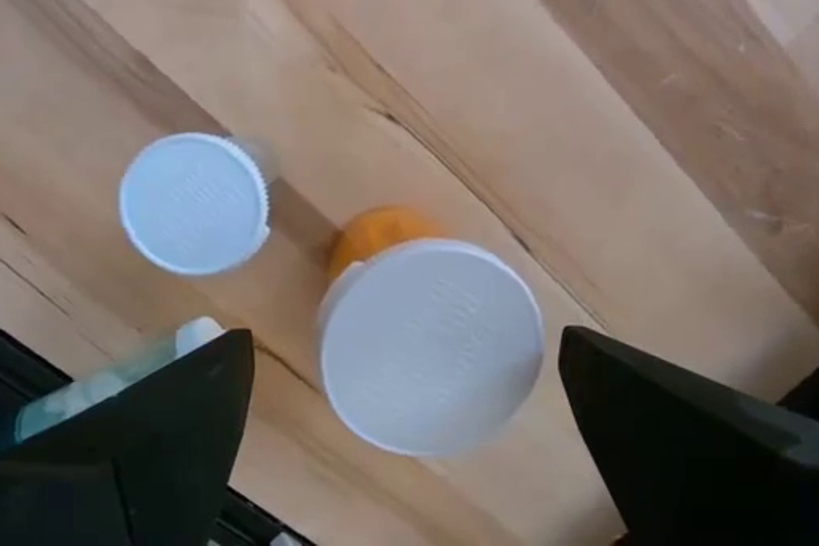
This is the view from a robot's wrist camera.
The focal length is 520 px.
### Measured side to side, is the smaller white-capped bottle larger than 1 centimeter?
Yes.

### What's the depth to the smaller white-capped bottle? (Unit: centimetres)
9.5

